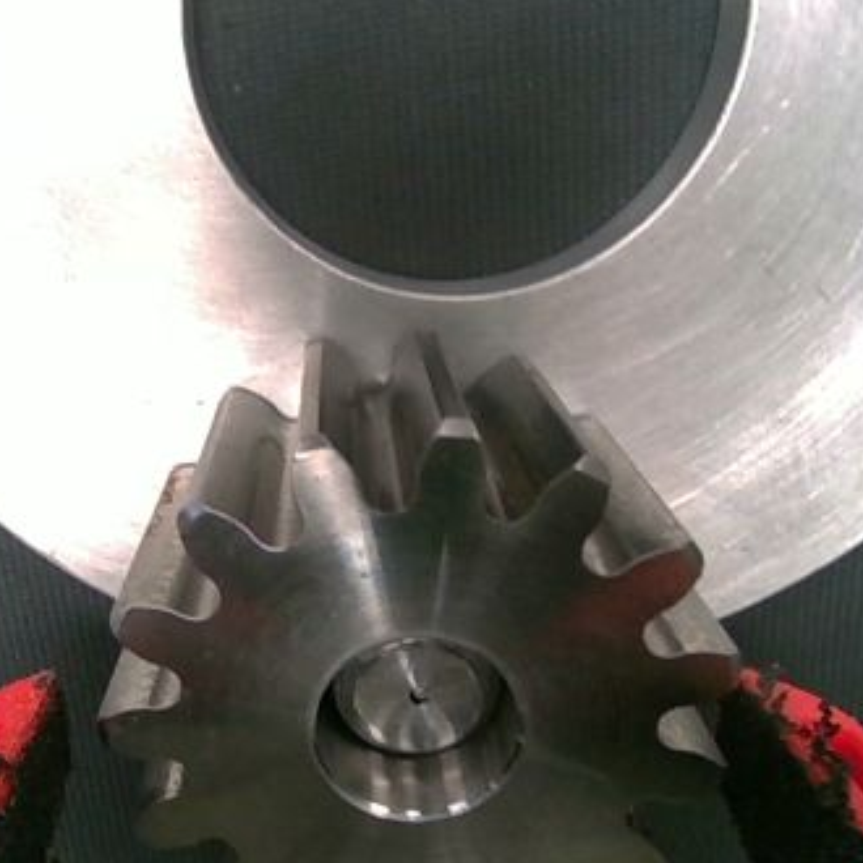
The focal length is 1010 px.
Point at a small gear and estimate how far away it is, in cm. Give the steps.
Position in the image: (422, 647)
Opposite edges: (148, 539), (708, 786)
Apparent size = sqrt((708 - 148)^2 + (786 - 539)^2) = 612 px
Actual size: about 5.0 cm
Depth = focal length * actual size / apparent size = 1010 * 5.0 / 612 = 8.3 cm
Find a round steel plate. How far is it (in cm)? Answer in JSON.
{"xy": [22, 239], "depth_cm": 9.5}
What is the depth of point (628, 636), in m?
0.076
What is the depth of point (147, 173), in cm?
9.3
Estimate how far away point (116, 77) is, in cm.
9.0
